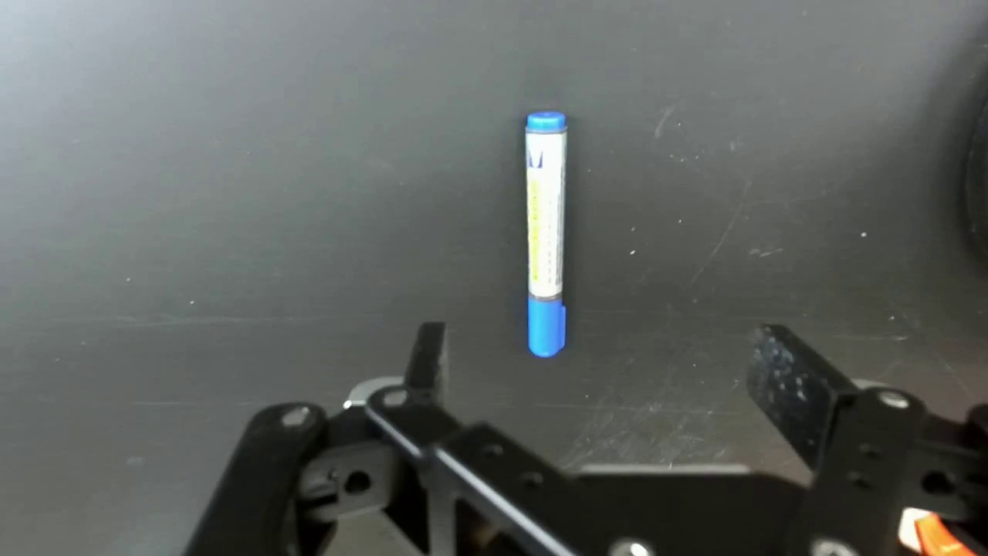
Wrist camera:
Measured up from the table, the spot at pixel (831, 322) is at 0.0 inches.
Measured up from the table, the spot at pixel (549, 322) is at 0.6 inches.
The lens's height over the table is 10.7 inches.
